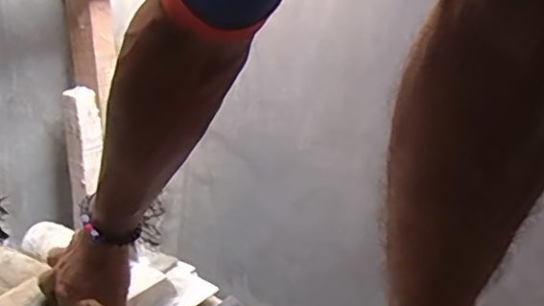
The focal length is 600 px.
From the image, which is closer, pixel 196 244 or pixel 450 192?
pixel 450 192

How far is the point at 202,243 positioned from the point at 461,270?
2.920 feet

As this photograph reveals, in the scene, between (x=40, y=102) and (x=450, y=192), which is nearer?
(x=450, y=192)

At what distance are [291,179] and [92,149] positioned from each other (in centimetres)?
37.1

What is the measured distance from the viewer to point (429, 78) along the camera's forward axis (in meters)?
0.33

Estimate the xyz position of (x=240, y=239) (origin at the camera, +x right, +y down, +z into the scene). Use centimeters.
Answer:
(-6.5, 17.3, 120.6)

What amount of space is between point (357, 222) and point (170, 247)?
45.8 centimetres

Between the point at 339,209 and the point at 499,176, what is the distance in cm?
70.6

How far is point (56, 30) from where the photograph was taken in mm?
878

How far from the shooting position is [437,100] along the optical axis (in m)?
0.32

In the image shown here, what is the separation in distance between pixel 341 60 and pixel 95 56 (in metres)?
0.36

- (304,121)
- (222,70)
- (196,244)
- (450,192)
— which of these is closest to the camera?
(450,192)

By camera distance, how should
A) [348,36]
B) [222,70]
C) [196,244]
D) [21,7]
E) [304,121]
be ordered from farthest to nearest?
[196,244], [304,121], [348,36], [21,7], [222,70]

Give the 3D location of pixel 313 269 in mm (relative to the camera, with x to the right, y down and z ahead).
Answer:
(69, 203, 1070)

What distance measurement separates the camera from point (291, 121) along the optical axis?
3.373 ft

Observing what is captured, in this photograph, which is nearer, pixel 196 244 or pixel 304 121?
pixel 304 121

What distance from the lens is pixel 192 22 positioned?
13.90 inches

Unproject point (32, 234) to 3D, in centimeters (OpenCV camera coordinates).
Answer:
(-36.3, 12.4, 86.6)

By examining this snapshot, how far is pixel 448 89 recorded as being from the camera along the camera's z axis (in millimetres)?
316

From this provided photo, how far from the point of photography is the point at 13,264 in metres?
0.80

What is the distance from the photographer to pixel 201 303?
2.206ft

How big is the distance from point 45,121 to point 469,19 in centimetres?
78.2

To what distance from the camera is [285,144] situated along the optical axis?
1.06 m
